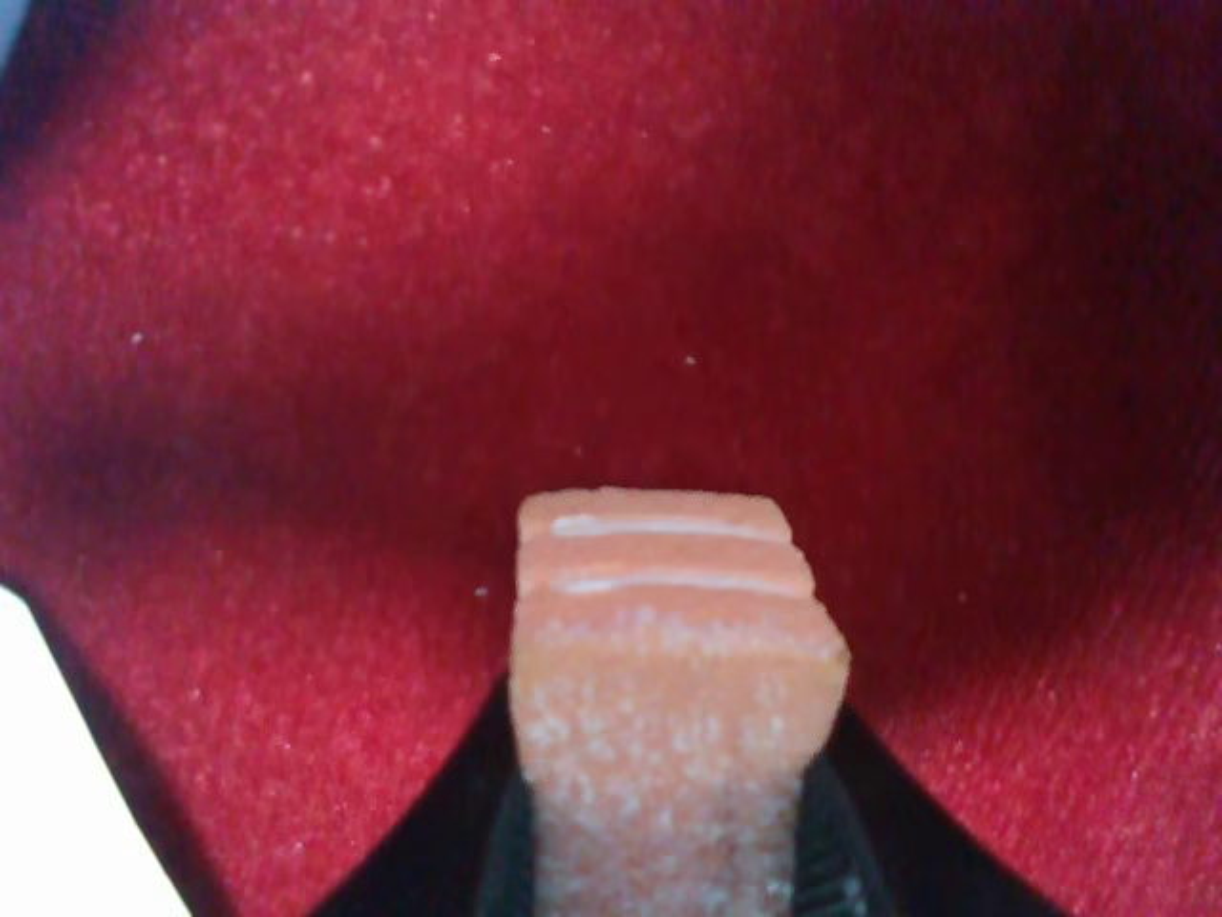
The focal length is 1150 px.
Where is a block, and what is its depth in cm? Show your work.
Pixel: (667, 648)
Edges: (510, 702), (841, 702)
Size in pixels = 841 - 510 = 331 px
Physical size: about 2.7 cm
Depth = focal length * physical size / size in pixels = 1150 * 2.7 / 331 = 9.4 cm
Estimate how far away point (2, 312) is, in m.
0.112
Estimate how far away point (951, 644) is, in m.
0.132
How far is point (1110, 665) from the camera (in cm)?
13.4
